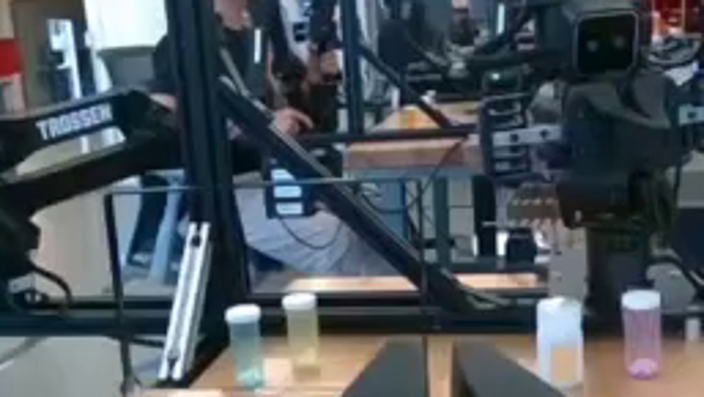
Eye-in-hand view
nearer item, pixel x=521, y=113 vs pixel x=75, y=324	pixel x=521, y=113
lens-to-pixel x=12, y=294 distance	90.4 cm
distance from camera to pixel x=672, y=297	75.2 cm
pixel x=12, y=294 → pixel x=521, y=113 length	56.3 cm
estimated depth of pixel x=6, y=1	500.9 cm
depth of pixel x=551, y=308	65.5 cm
